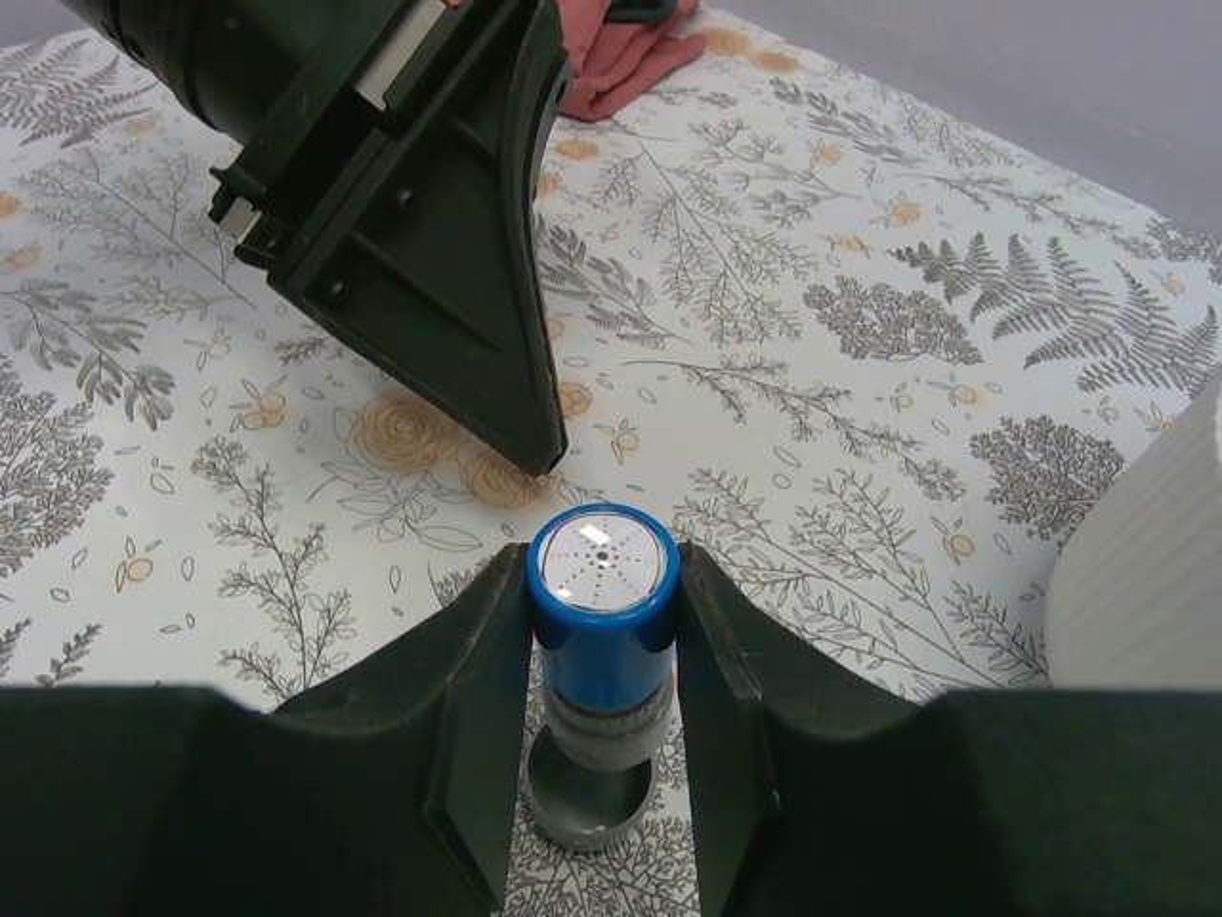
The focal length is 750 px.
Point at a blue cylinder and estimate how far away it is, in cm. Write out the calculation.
Position in the image: (604, 558)
Edges: (603, 505), (603, 711)
Size in the image = 711 - 505 = 206 px
Physical size ~ 3.9 cm
Distance = focal length * physical size / size in the image = 750 * 3.9 / 206 = 14.2 cm
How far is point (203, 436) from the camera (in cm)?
25.6
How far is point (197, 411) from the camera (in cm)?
26.3
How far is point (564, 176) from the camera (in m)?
0.366
